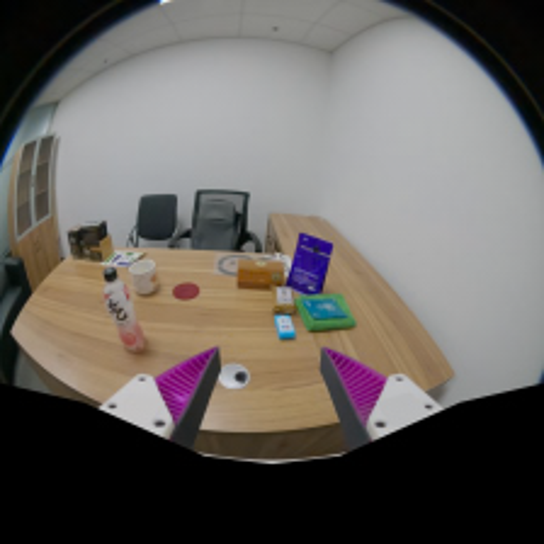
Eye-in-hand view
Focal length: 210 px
how far away is the long wooden table @ 219,341 from the camera in this shot
In cm, please. 49.2 cm
how far away is the surface at 273,367 from the camera in this shot
In cm, please. 44.4 cm
how far away is the surface at 265,346 from the camera in this shot
In cm, please. 49.8 cm
how far away is the surface at 144,200 from the camera in this shot
In cm, please. 151.6 cm
how far away is the surface at 263,292 from the camera in this shot
In cm, please. 69.5 cm
how far away is the surface at 358,336 from the camera in this shot
In cm, please. 55.7 cm
please estimate depth for the surface at 380,307
In cm, please. 69.0 cm
